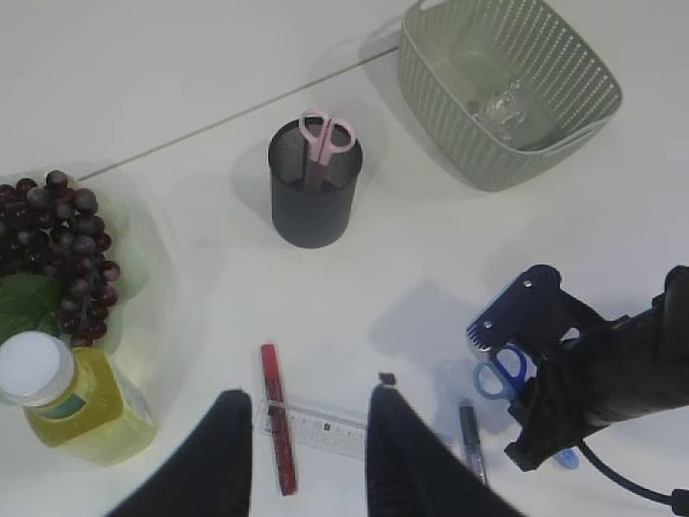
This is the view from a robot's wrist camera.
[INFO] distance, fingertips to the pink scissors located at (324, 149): 45 cm
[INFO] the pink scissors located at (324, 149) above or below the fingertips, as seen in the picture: Above
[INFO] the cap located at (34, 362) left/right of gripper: Left
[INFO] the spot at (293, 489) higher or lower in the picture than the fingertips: Lower
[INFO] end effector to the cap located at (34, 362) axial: 20 cm
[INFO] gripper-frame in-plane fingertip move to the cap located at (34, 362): Left 15 cm / down 10 cm
